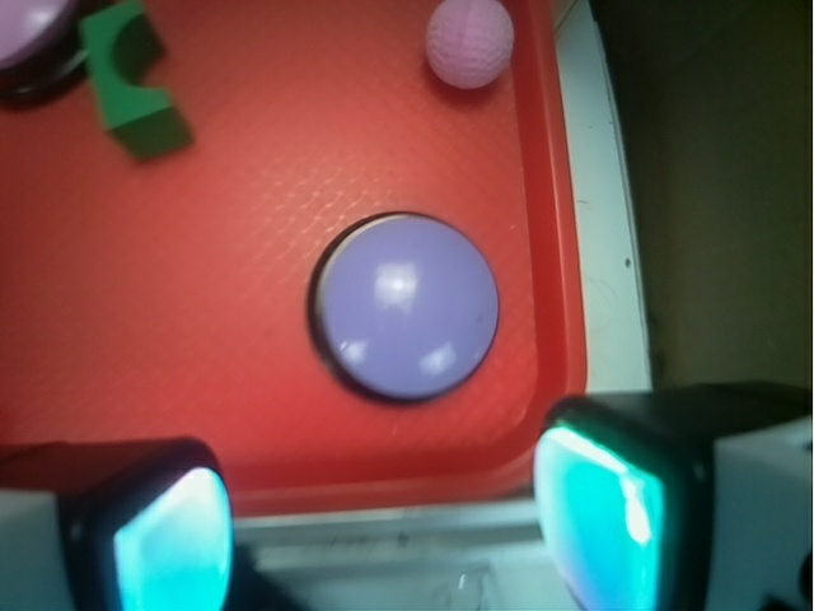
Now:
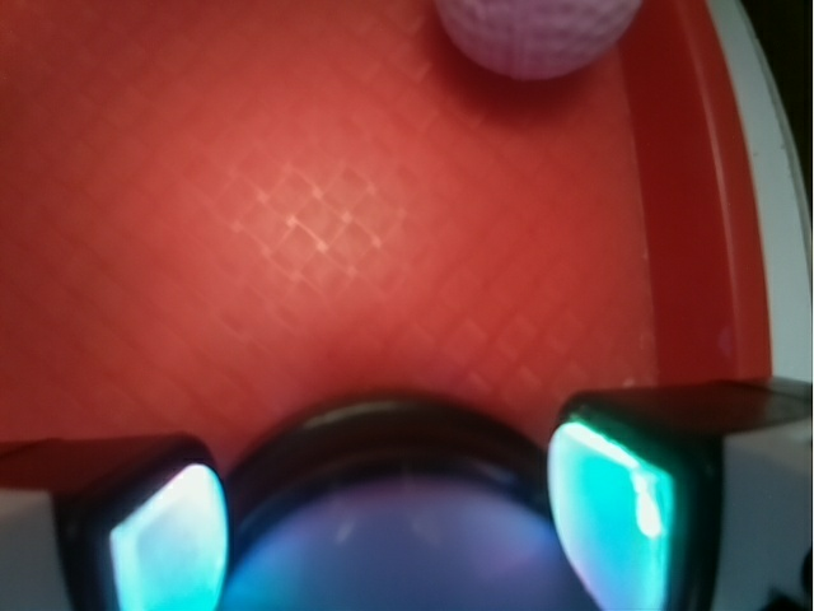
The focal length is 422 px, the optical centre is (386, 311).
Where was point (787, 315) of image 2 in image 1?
[617, 242]
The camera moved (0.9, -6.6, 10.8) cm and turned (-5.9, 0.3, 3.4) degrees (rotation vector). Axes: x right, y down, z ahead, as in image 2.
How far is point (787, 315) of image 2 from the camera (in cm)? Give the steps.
Match in image 1: (617, 242)
Lens distortion: too large to triangulate
Depth by eye ≈ 10.1 cm
